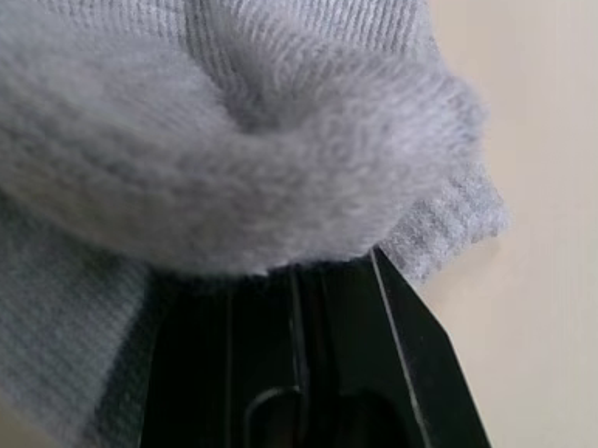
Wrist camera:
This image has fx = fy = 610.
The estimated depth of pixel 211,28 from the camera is 87 mm.
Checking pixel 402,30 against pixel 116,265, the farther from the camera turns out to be pixel 402,30.
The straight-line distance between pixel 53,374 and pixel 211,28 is 52 mm.
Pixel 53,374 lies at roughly 70 mm from the camera.
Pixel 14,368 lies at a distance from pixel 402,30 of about 73 mm.
